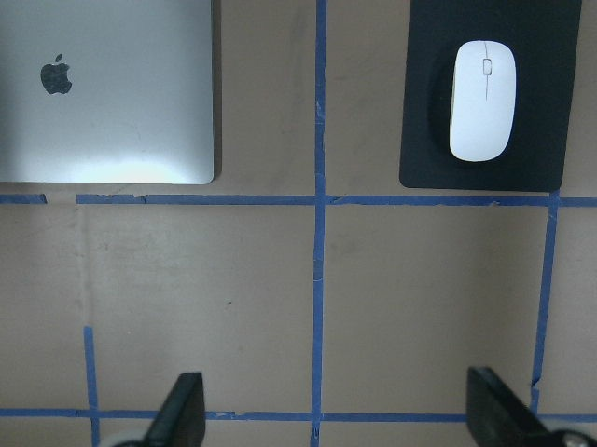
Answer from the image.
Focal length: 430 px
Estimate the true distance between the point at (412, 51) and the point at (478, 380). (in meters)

Best guess: 0.358 meters.

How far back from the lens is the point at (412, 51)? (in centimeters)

Roughly 41.7 centimeters from the viewpoint.

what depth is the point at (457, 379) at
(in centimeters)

Approximately 46.9 centimeters.

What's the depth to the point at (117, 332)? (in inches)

Close to 18.4 inches.

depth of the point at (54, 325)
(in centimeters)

I'd say 46.7 centimeters.

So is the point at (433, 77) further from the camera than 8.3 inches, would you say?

Yes.

